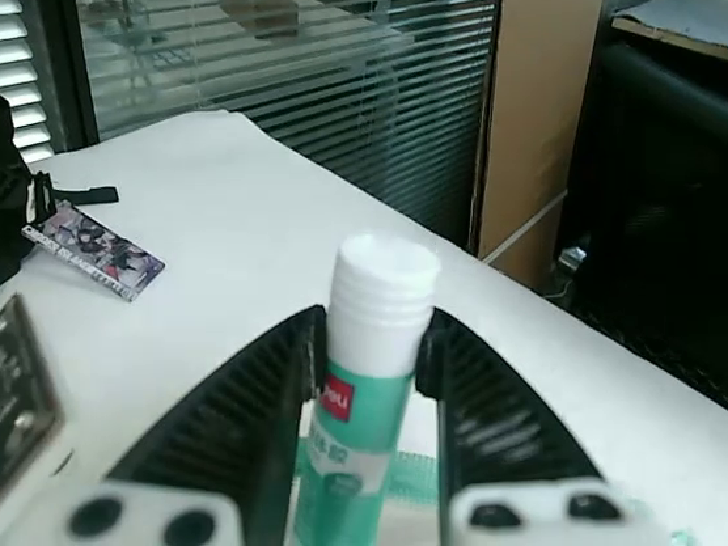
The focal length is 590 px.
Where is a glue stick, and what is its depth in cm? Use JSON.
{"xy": [380, 309], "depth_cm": 12.7}
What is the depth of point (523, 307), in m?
0.54
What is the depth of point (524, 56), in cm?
114.5
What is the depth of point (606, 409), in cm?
45.2
